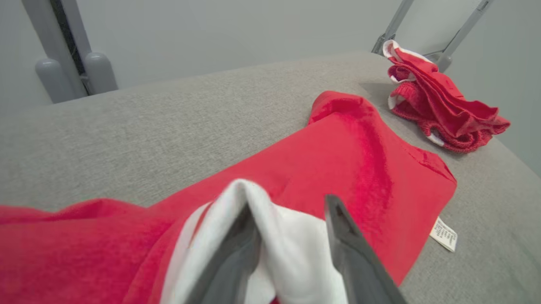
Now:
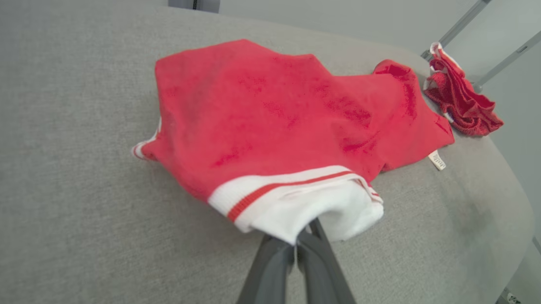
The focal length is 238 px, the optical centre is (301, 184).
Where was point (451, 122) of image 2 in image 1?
[441, 145]
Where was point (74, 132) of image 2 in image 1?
out of view
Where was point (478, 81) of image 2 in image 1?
[444, 49]
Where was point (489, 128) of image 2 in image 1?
[492, 133]
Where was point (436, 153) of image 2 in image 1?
[438, 220]
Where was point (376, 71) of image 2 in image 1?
[313, 117]
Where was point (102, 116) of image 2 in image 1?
out of view
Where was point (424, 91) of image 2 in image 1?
[391, 111]
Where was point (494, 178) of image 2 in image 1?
[519, 202]
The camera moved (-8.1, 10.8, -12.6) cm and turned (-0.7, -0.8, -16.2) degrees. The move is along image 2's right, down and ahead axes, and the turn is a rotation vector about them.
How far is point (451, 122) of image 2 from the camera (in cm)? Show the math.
Match in image 1: (441, 145)
Lens distortion: small
Without the rotation = (441, 145) rotated by (0.7, 0.8, 16.2) degrees = (451, 183)
Disparity in y = 183 - 122 = 61 px
Pixels from centre = 183 - 184 = -1 px
Depth = (focal length × move down - pixels from centre × move ahead) / disparity = (238 × 10.8 - (-1) × (-12.6)) / 61 = (2570.4 - 12.6) / 61 = 2557.8 / 61 = 41.9 cm
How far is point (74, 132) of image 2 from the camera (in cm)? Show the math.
Match in image 1: out of view, so can't triangulate
Estimated depth ≈ 15.5 cm
